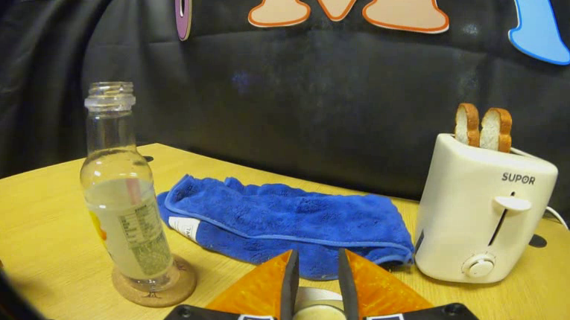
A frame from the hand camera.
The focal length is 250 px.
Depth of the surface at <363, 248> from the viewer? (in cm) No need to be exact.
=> 24 centimetres
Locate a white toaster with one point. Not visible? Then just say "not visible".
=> <485, 217>
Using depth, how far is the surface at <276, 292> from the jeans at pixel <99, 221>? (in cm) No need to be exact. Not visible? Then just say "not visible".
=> not visible
